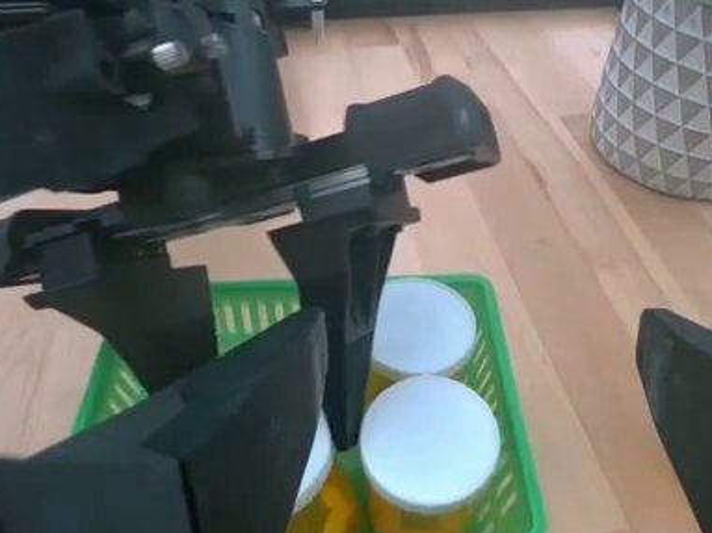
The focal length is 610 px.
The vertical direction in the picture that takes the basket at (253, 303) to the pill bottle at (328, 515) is down.
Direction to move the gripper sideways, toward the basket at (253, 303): left.
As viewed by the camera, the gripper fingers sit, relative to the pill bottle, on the right.
